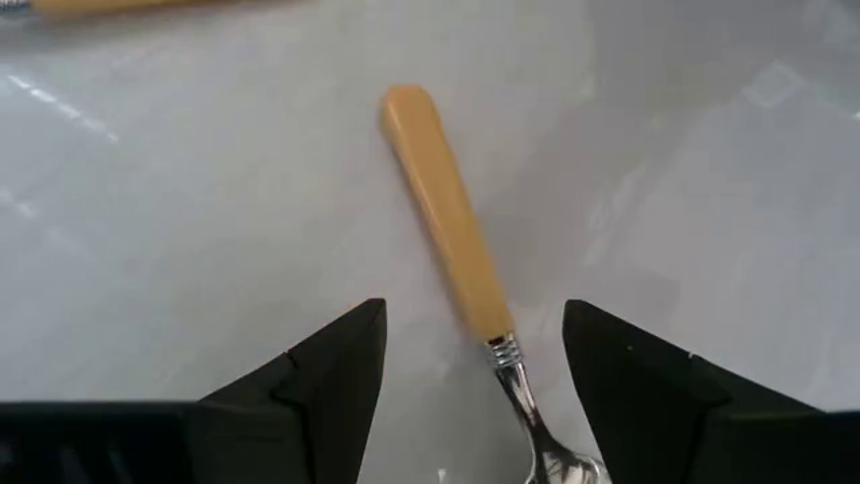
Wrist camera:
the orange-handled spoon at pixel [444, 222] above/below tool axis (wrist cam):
Up 1.4 cm.
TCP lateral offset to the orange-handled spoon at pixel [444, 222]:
Left 0.8 cm.
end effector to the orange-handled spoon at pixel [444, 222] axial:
3.4 cm.
